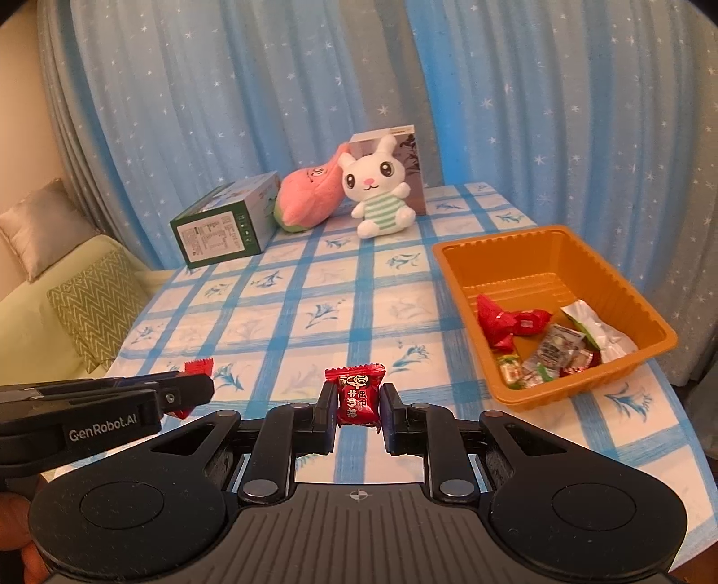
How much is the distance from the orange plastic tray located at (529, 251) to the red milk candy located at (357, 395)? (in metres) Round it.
About 0.42 metres.
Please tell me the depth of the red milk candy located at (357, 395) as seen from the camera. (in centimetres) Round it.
Approximately 14 centimetres.
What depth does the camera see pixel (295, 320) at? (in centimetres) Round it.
Estimated at 50 centimetres.
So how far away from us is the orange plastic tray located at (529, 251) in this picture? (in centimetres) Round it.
About 45 centimetres.
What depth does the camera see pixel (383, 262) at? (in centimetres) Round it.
58 centimetres from the camera.
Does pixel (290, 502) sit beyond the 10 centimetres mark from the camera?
No
